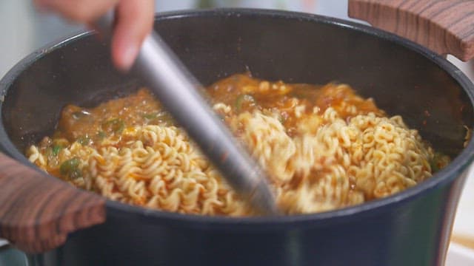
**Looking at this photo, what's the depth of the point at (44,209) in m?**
0.447 m

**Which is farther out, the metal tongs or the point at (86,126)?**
The point at (86,126)

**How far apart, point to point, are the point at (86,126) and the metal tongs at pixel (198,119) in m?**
0.194 m

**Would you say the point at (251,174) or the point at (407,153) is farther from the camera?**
The point at (407,153)

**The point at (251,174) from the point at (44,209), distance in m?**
0.101 m

